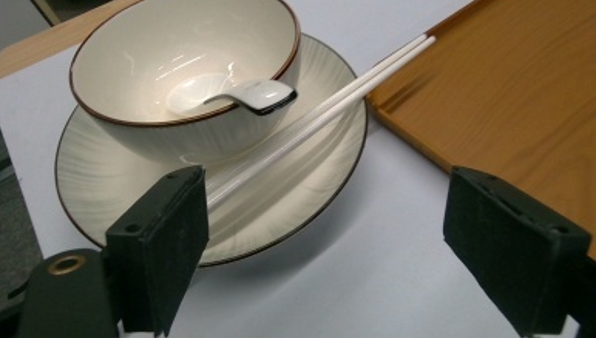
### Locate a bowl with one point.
<187, 67>

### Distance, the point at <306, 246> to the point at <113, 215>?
~4.1 inches

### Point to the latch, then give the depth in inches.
Can't see any latch

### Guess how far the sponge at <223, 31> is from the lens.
Not in this picture

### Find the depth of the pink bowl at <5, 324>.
Pink bowl not found

